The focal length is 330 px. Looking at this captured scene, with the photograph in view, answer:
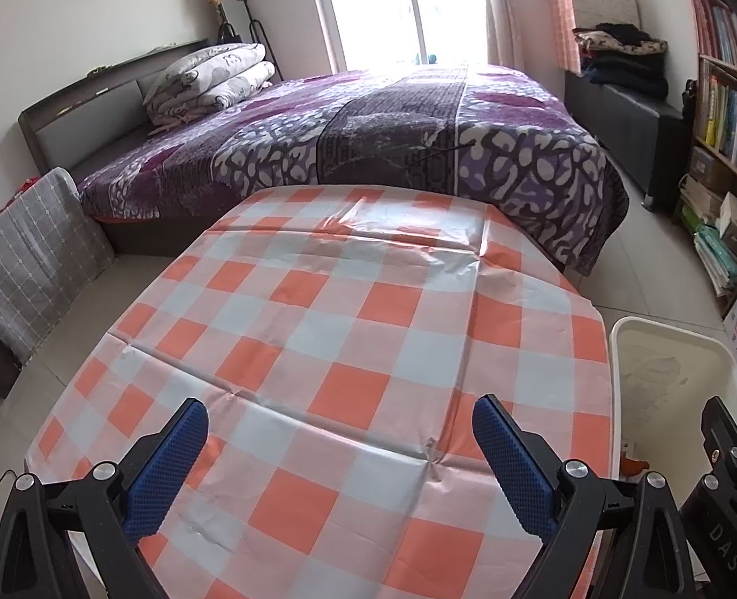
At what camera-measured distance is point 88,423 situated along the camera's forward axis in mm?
262

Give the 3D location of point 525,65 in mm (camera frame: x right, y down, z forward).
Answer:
(1129, -1619, 1663)

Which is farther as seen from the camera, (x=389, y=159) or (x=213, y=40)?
(x=213, y=40)

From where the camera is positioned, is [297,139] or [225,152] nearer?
[297,139]

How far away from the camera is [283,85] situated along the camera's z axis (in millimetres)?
1609

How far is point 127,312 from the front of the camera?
39.7 centimetres

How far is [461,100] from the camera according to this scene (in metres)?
0.644

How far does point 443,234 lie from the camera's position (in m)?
0.404

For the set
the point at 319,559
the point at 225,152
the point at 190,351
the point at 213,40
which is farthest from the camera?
the point at 213,40

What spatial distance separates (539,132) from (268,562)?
657 mm

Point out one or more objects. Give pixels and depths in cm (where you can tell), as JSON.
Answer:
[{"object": "grey checked cushion", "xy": [31, 260]}, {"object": "purple blanket", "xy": [374, 132], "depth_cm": 53.7}, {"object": "bin", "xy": [668, 351]}, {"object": "orange-and-white checked tablecloth", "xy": [326, 330], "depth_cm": 32.9}]

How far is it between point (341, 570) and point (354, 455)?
0.091m

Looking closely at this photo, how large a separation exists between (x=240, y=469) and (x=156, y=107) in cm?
196.8

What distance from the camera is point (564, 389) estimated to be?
24.1 cm

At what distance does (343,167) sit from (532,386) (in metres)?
0.485

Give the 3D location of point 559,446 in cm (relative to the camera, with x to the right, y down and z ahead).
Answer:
(15.2, 11.2, 20.8)

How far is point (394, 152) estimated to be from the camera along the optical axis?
20.87 inches

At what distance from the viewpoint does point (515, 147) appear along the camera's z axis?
1.517 feet
